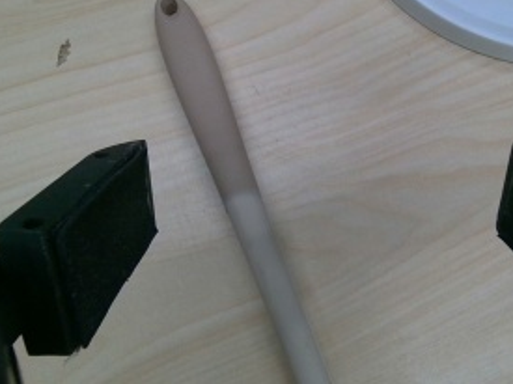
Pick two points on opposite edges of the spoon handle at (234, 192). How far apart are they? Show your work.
Actual span ≈ 1.7 cm
Opposite edges: (220, 198), (256, 184)
Apparent span = sqrt((256 - 220)^2 + (198 - 184)^2) = 39 px
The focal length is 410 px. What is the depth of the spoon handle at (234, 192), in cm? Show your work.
Distance from the camera = focal length * actual span / apparent span = 410 * 1.7 / 39 = 17.9 cm
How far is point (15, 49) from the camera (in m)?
0.211
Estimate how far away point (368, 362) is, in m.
0.165
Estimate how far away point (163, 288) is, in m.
0.173
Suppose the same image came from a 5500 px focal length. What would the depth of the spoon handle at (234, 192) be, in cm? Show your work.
Distance from the camera = focal length * actual span / apparent span = 5500 * 1.7 / 39 = 239.7 cm
